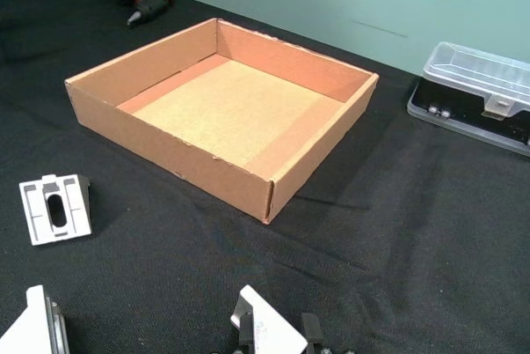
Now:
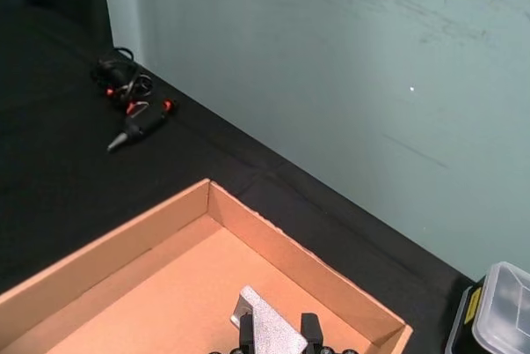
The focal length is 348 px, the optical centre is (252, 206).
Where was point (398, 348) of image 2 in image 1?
[369, 82]
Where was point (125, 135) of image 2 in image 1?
[139, 13]
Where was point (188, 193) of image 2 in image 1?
[202, 26]
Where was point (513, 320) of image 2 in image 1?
[449, 62]
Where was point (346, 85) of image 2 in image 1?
out of view
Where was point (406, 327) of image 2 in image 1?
[373, 75]
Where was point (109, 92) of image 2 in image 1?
out of view
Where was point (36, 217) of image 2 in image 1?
[88, 63]
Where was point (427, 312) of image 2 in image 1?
[393, 93]
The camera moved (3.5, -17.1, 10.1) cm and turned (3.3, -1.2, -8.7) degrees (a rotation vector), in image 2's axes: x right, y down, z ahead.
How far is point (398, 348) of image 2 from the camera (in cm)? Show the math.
Same point in image 1: (369, 82)
Lens distortion: small
Corrected for the turn = (369, 82) rotated by (-3.3, 1.2, 8.7) degrees = (391, 123)
Parallax in y = 123 − 348 = -225 px
Pixels from centre = 123 − 206 = -83 px
Depth = (focal length × move down − pixels from centre × move ahead) ÷ parallax = (348 × (-17.1) − (-83) × 10.1) ÷ (-225) = (-5950.8 − (-838.3)) ÷ (-225) = -5112.5 ÷ (-225) = 22.7 cm
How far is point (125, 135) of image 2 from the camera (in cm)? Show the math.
Same point in image 1: (139, 13)
Lens distortion: small
Corrected for the turn = (139, 13) rotated by (-3.3, 1.2, 8.7) degrees = (178, 26)
Parallax in y = 26 − 135 = -109 px
Pixels from centre = 26 − 206 = -180 px
Depth = (focal length × move down − pixels from centre × move ahead) ÷ parallax = (348 × (-17.1) − (-180) × 10.1) ÷ (-109) = (-5950.8 − (-1818)) ÷ (-109) = -4132.8 ÷ (-109) = 37.9 cm
